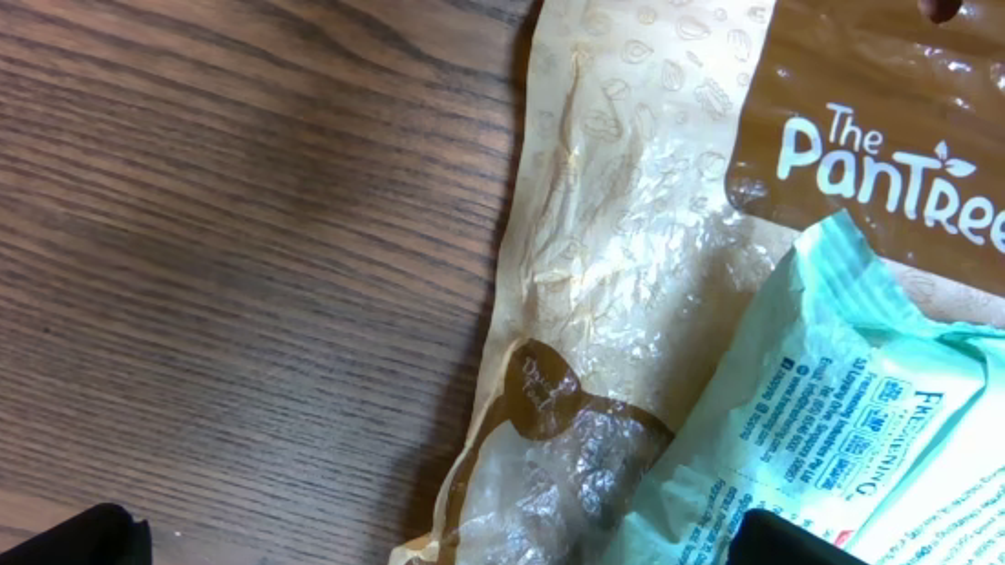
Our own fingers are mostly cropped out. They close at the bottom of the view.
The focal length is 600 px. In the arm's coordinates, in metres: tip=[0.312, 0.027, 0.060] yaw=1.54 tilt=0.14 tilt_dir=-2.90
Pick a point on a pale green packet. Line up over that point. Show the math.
Pale green packet: at (848, 384)
Going straight down, the gripper lands at: (428, 375)
Error right in the picture ≈ 0.065 m
Error up in the picture ≈ 0.027 m
Picture right, in the arm's axes = (cos(yaw), sin(yaw)) = (cos(1.54), sin(1.54)) = (0.031, 1.000)
Picture up, in the arm's axes = (-sin(yaw), cos(yaw)) = (-1.000, 0.031)
Move = error right × picture right + error up × picture up = 0.065 × (0.031, 1.000) + 0.027 × (-1.000, 0.031) = (-0.025, 0.066) m
New position = tip + move = (0.312, 0.027) + (-0.025, 0.066) = (0.287, 0.093) m
Length of the move = √((-0.025)² + 0.066²) = 0.071 m
Lined up already (within 0.02 m)? 0.071 ≥ 0.02, so no
